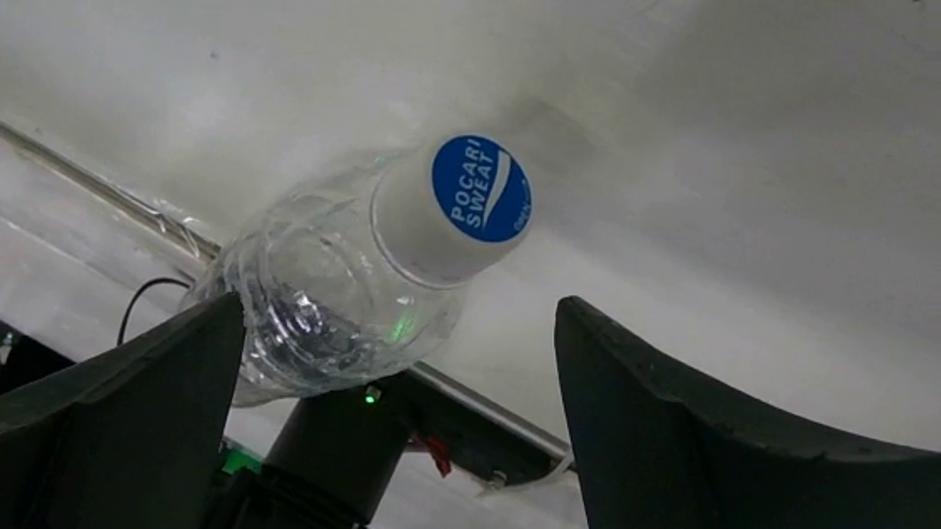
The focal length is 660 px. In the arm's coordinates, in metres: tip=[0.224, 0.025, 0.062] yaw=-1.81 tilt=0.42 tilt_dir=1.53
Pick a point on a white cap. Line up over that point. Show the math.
White cap: pixel (452, 204)
Spot straight below the gripper: (407, 286)
Offset right in the picture ≈ 0.007 m
Offset up in the picture ≈ 0.026 m
Picture right, in the arm's axes = (cos(yaw), sin(yaw)) = (cos(-1.81), sin(-1.81)) = (-0.237, -0.972)
Picture up, in the arm's axes = (-sin(yaw), cos(yaw)) = (0.972, -0.237)
Move = offset right × picture right + offset up × picture up = 0.007 × (-0.237, -0.972) + 0.026 × (0.972, -0.237) = (0.024, -0.013) m
Target = tip + move = (0.224, 0.025) + (0.024, -0.013) = (0.248, 0.012) m
Length of the move = √(0.024² + (-0.013)²) = 0.027 m
Lined up before moving (within 0.02 m)? 0.027 ≥ 0.02, so no
